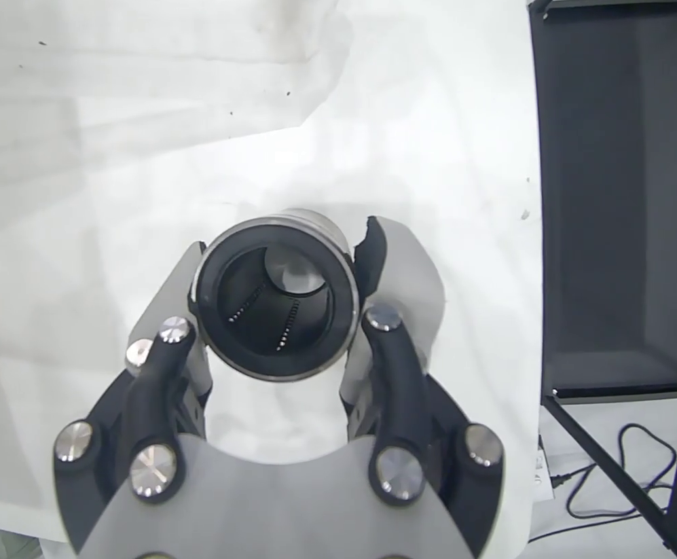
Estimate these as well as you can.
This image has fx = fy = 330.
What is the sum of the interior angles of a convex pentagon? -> The interior angles of a convex pentagon sum to 540 degrees.
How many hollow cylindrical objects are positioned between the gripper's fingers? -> There is one hollow cylindrical object between the fingers.
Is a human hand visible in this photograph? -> No, none is visible.
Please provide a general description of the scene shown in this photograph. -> A grey and black robotic gripper reaches in from the bottom of the view, with its two fingers on either side of a hollow cylinder that has a dark interior. The surface beneath is covered in white material marked by a few small dark specks. On the right are a dark rectangular panel with a black frame and, below it, a black cable.
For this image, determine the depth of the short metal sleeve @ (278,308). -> The short metal sleeve @ (278,308) has a depth from the camera of 11.6 centimeters.
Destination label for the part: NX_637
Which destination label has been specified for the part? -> The specified destination label is NX_637.
